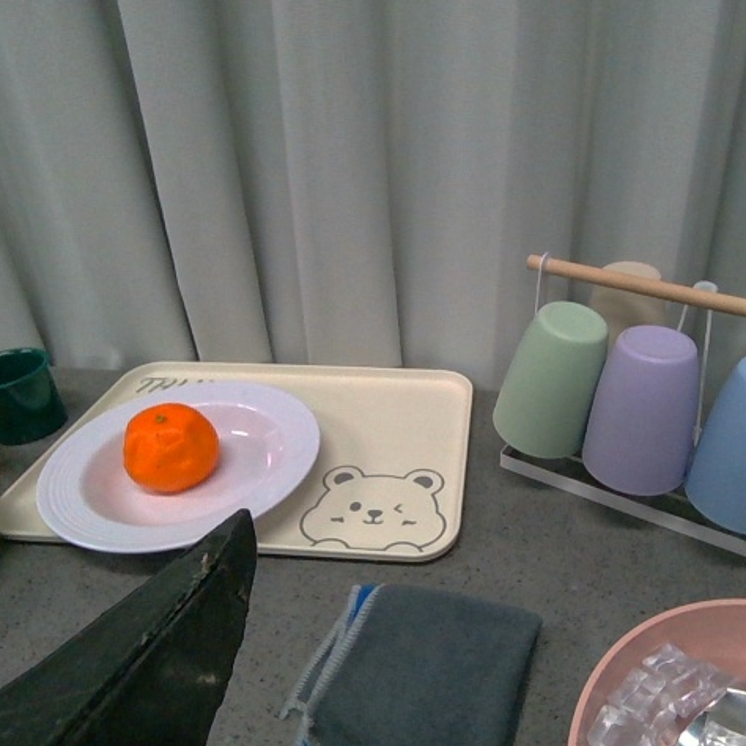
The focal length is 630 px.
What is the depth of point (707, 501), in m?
0.430
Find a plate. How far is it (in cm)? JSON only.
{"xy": [90, 502], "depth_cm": 48.9}
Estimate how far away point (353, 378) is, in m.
0.697
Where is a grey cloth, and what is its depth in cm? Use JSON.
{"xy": [419, 672], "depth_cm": 37.1}
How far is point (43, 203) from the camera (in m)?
0.634
